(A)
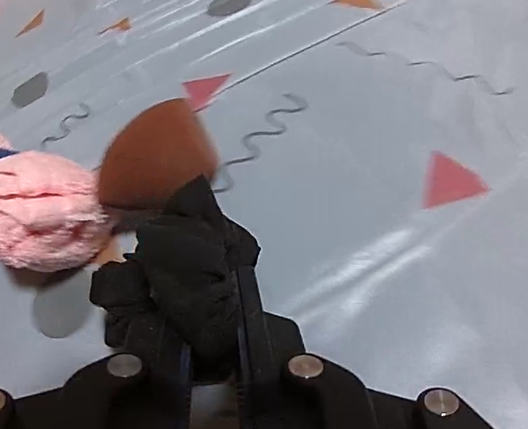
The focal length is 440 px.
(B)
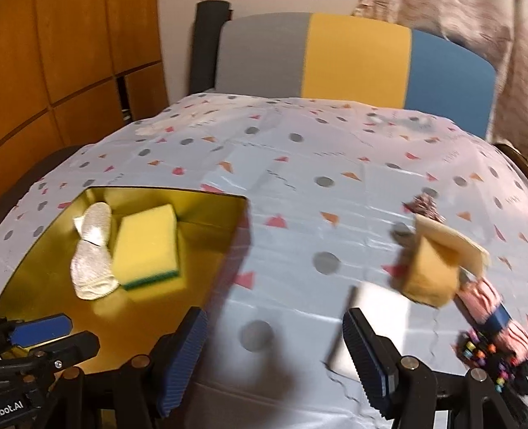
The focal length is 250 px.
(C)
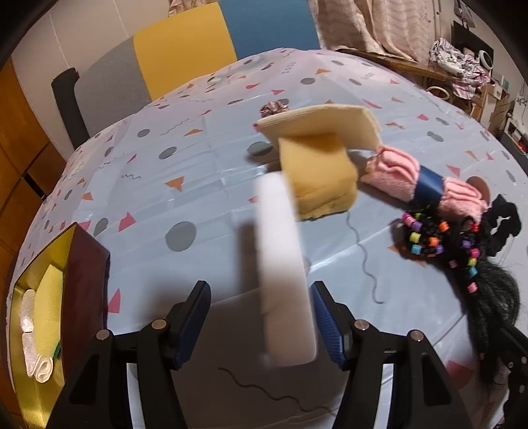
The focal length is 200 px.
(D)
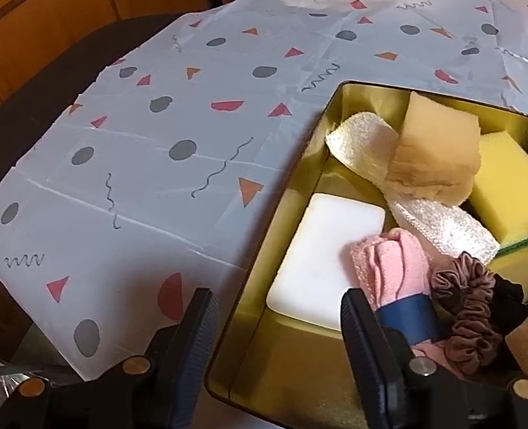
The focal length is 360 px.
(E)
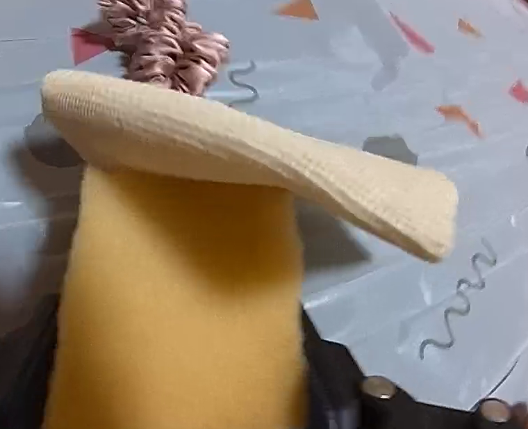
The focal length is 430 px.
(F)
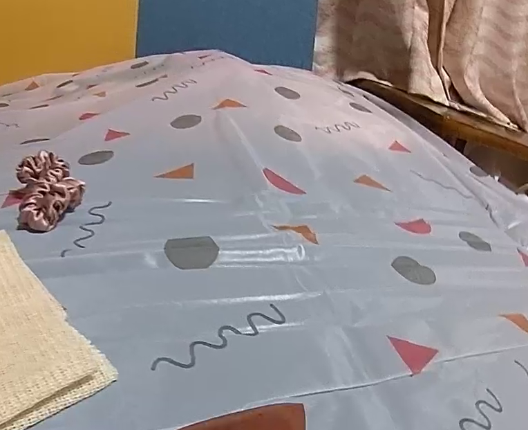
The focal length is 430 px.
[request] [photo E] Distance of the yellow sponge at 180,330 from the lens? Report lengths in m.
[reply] 0.089 m.
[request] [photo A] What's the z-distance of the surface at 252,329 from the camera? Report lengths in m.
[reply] 0.089 m.
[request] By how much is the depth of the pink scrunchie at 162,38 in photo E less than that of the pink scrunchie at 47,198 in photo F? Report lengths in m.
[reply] 0.083 m.
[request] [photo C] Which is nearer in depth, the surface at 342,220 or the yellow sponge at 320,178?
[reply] The yellow sponge at 320,178.
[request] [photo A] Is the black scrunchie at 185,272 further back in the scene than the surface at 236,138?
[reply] No.
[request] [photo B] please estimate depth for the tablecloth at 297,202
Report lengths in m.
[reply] 0.359 m.
